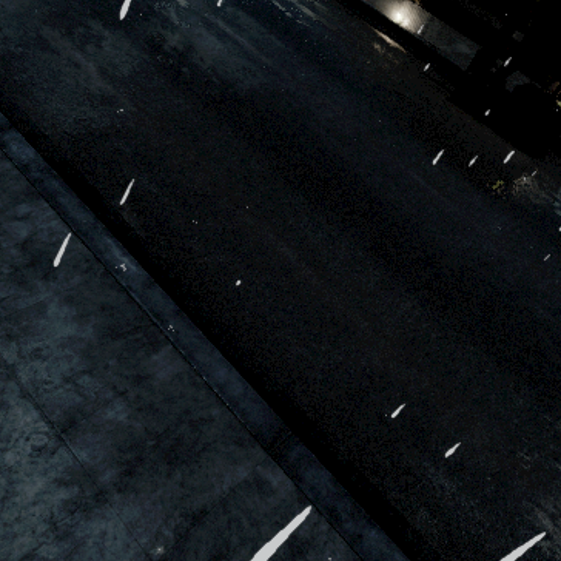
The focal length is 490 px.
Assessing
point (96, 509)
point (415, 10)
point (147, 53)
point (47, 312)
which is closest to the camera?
point (96, 509)

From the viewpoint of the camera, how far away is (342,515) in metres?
4.38

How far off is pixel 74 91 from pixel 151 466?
19.3 feet

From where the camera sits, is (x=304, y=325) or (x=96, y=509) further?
(x=304, y=325)

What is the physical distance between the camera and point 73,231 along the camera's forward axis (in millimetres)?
5434

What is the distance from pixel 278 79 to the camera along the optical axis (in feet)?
32.3

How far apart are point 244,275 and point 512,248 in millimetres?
5149

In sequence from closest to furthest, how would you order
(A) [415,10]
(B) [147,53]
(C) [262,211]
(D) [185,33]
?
1. (C) [262,211]
2. (B) [147,53]
3. (D) [185,33]
4. (A) [415,10]

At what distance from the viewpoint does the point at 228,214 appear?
6.80 metres

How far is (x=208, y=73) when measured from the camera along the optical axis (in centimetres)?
911

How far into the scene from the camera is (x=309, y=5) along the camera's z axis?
1322cm

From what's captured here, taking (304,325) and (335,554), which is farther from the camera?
(304,325)

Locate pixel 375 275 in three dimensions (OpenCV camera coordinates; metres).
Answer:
(1.36, -0.09, 6.97)

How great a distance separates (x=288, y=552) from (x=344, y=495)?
71 centimetres

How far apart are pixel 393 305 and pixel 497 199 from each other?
4405 millimetres

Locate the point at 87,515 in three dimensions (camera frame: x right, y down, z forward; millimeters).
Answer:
(-1439, 1746, 3808)

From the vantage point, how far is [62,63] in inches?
308

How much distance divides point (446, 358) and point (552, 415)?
1.54 meters

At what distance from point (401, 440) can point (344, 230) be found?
10.6ft

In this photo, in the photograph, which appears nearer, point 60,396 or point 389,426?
point 60,396

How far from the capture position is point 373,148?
928cm

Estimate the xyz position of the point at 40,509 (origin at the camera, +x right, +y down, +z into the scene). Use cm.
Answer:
(-175, 167, 374)

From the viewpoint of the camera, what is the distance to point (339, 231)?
24.1 ft
